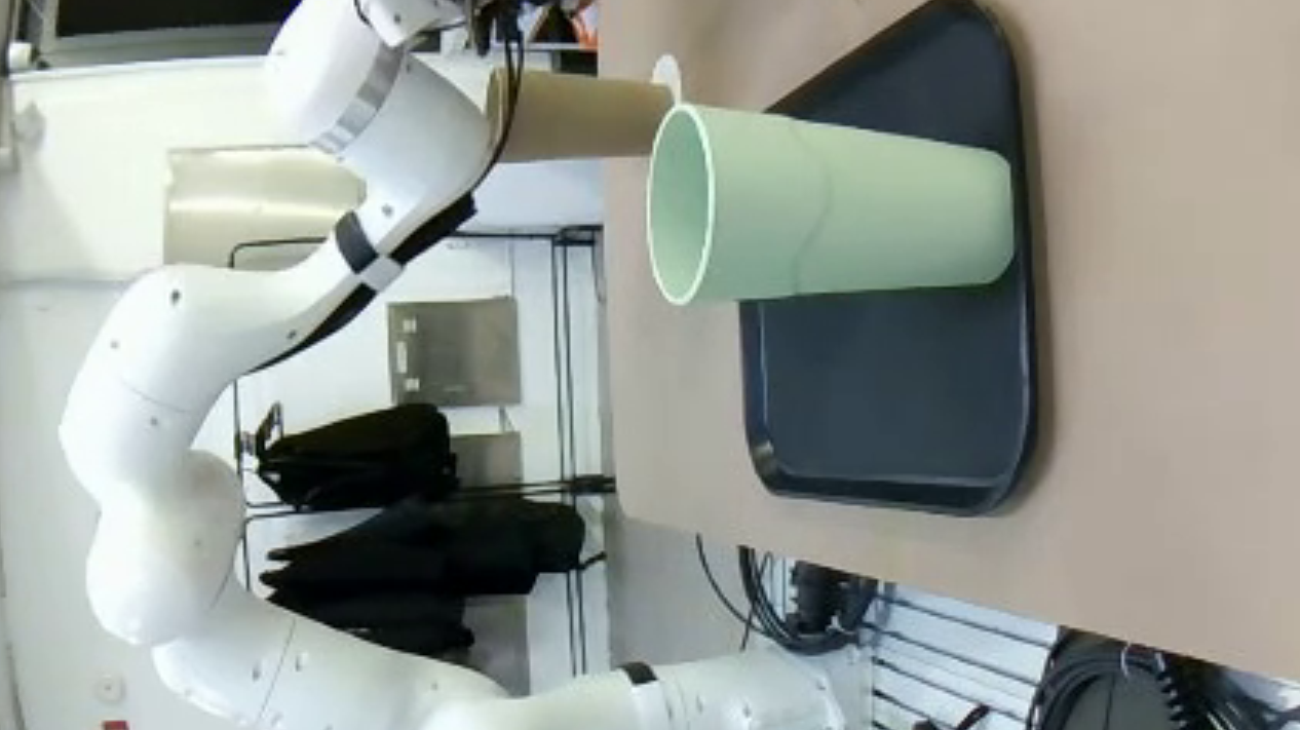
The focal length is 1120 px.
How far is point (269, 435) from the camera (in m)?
3.689
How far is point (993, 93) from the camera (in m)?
0.500
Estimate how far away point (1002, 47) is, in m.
0.479
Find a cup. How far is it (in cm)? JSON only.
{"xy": [765, 204], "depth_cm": 43.9}
